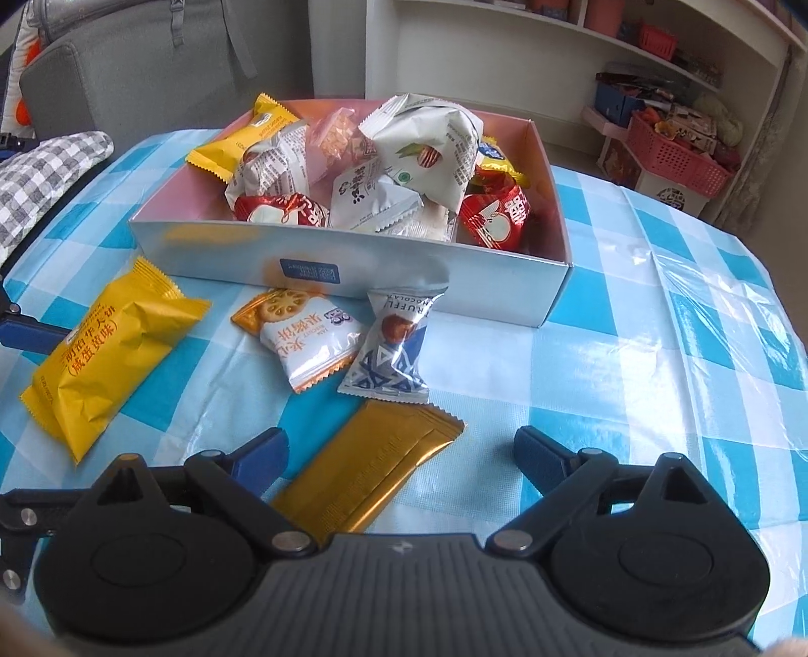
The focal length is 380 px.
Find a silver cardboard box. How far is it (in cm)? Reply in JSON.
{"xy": [354, 263], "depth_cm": 17.7}
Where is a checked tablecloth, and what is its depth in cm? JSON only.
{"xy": [657, 364], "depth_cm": 18.2}
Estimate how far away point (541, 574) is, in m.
0.047
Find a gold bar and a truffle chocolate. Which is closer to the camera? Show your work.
Gold bar: at (374, 475), depth ≈ 13.3 cm
Truffle chocolate: at (392, 349), depth ≈ 15.8 cm
Compare the depths: 13.3 < 15.8
Closer to the camera: gold bar
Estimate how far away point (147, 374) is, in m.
0.162
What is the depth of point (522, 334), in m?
0.189
